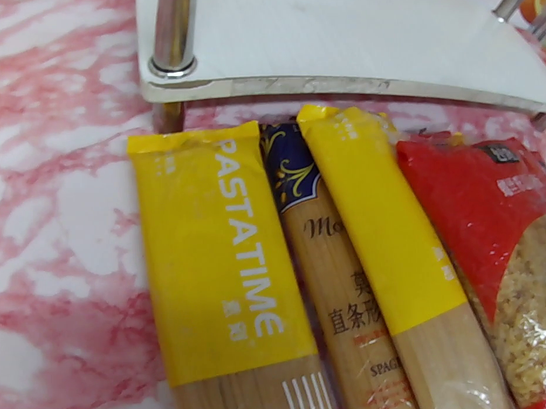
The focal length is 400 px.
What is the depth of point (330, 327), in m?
0.22
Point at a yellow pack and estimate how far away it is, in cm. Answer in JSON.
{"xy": [226, 295], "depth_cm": 20.8}
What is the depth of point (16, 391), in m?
0.17
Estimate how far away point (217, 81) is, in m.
0.22
